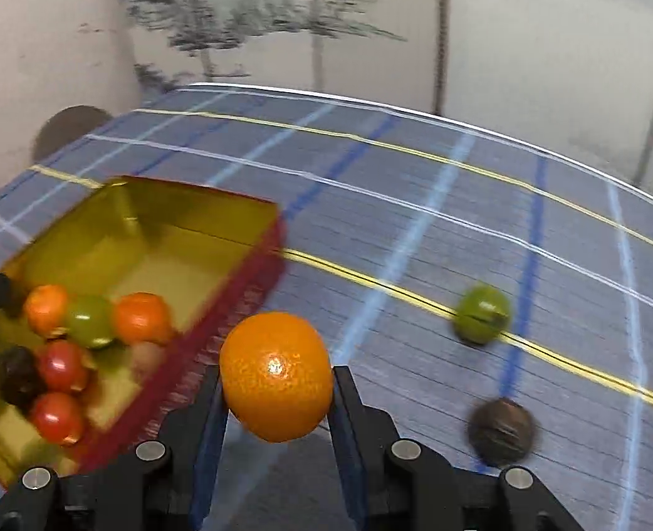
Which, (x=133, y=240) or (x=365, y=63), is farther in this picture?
(x=365, y=63)

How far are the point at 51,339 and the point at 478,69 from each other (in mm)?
862

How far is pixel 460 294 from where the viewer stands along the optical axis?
262mm

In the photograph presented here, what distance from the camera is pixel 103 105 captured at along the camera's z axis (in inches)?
58.40

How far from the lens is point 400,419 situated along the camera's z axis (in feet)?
0.638

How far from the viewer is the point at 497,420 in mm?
161

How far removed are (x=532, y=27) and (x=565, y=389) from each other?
72.4cm

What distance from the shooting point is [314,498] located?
0.162 m

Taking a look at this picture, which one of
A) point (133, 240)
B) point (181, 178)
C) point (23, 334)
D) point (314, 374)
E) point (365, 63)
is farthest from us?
point (365, 63)

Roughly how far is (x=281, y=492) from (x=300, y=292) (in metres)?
0.136

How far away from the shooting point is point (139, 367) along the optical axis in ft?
0.632

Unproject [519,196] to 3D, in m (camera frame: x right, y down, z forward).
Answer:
(0.202, -0.071, 0.361)

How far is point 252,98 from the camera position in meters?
0.586

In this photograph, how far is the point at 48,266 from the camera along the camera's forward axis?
0.256m

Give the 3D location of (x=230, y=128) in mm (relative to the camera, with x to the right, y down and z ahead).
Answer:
(-127, -188, 489)

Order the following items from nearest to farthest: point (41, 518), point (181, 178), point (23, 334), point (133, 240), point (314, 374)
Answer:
point (41, 518), point (314, 374), point (23, 334), point (133, 240), point (181, 178)

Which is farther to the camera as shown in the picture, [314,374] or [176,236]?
[176,236]

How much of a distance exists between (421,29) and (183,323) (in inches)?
32.61

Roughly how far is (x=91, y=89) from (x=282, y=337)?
187.1cm

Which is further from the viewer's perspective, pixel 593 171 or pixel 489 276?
pixel 593 171

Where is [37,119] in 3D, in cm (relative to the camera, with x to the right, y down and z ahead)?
(-121.7, -65.7, 123.1)

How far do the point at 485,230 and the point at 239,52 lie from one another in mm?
1240

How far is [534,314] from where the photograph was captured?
24.6cm
